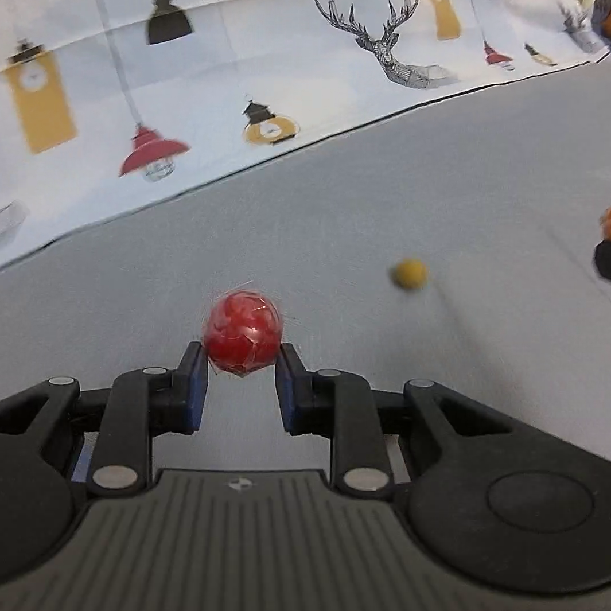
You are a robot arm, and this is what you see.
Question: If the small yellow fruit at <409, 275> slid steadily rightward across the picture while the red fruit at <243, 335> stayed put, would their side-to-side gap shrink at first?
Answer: no

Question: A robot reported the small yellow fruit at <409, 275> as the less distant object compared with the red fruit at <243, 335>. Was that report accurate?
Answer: no

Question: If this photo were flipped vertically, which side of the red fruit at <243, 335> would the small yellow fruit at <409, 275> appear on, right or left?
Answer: right

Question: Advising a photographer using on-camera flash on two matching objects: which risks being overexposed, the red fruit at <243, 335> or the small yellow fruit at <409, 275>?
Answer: the red fruit

